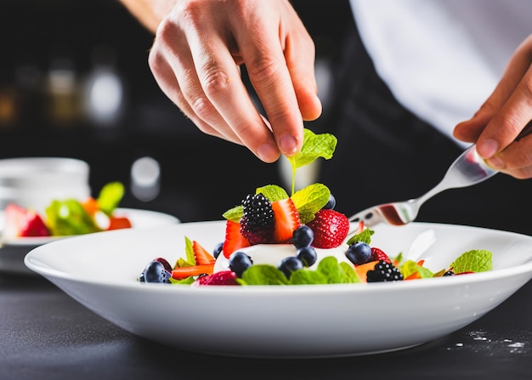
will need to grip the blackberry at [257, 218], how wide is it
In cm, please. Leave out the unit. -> 1.9
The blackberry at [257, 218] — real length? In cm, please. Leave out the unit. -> 2.9
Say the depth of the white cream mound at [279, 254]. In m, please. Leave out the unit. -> 0.640
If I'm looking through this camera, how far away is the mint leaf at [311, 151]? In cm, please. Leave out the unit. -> 67.6
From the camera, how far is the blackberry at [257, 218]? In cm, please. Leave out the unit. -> 64.8
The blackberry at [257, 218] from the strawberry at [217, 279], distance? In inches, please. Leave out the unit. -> 2.9
